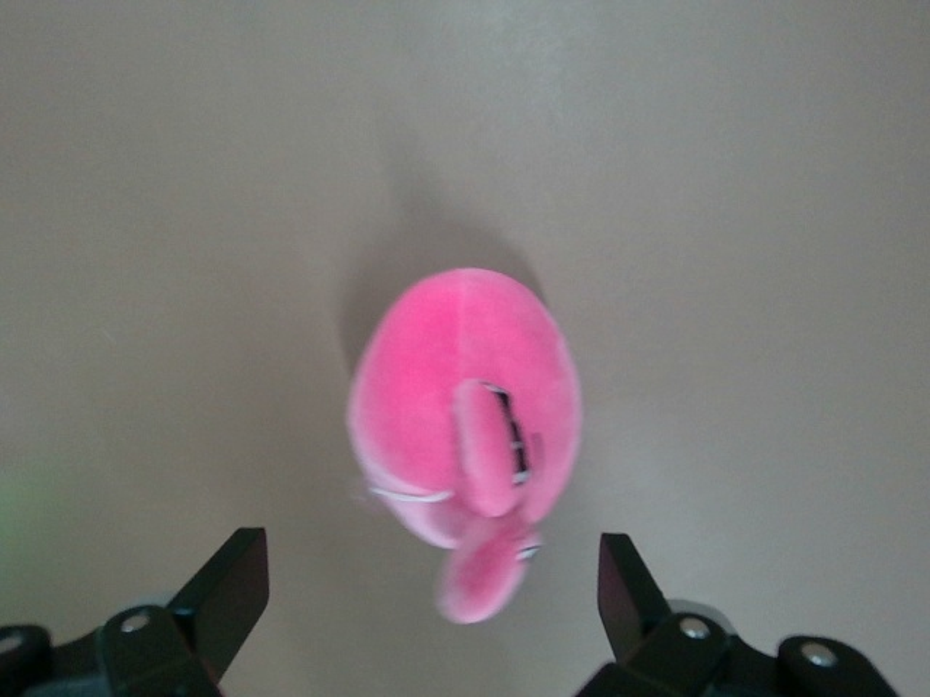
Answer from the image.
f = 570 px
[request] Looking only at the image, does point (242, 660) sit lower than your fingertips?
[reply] Yes
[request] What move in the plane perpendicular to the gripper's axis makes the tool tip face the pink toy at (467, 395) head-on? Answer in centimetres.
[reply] Right: 0.9 centimetres, then up: 3.7 centimetres
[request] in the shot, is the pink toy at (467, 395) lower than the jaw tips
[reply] No
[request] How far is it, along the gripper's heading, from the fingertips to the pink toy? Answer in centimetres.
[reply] Approximately 8.8 centimetres
